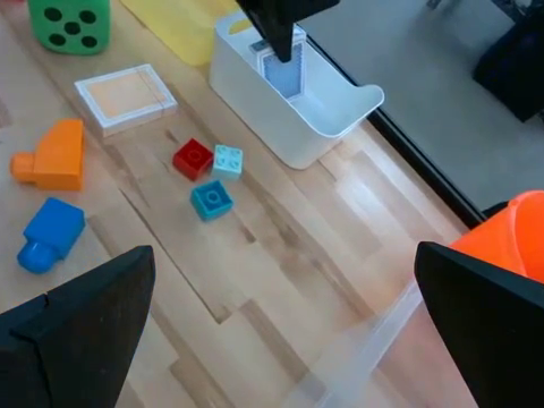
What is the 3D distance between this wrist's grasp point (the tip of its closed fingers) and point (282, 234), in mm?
304

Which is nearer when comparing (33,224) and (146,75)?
(33,224)

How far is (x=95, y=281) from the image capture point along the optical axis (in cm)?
7.9

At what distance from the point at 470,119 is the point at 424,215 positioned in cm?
207.0

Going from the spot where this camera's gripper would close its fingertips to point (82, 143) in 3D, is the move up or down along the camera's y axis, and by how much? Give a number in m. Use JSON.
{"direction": "up", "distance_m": 0.076}

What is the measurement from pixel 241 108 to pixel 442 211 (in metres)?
0.309

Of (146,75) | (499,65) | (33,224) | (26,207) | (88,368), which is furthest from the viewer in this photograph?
(499,65)

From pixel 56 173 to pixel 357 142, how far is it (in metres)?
0.377

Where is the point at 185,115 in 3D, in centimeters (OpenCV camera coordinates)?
(-10.5, -10.7, 44.1)

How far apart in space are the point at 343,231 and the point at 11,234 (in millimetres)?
340

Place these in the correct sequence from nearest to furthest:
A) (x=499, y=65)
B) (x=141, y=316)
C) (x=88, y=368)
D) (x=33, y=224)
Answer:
(x=88, y=368) → (x=141, y=316) → (x=33, y=224) → (x=499, y=65)

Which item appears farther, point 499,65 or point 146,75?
point 499,65

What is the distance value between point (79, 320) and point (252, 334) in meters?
0.300

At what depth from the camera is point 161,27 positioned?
1.603 ft

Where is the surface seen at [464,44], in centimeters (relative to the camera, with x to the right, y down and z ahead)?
(137.0, -113.7, 265.1)

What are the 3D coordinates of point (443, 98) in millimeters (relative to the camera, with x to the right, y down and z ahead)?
(1039, -643, 2255)

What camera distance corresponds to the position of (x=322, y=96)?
1.699ft

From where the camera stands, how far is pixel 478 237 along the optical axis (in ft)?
1.259

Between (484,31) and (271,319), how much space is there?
3.278 meters

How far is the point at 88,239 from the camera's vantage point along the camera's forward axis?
337 mm

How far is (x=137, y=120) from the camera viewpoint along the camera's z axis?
0.402 metres

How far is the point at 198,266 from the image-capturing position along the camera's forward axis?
362mm

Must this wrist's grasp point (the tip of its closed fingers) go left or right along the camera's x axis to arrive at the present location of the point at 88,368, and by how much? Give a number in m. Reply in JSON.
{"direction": "left", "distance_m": 0.043}

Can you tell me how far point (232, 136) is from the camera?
45.1cm

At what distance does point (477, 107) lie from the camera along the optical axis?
2.334 metres

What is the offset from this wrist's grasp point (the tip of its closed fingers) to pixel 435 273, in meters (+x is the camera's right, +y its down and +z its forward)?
(0.036, 0.001, -0.010)

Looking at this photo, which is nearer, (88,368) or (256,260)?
(88,368)
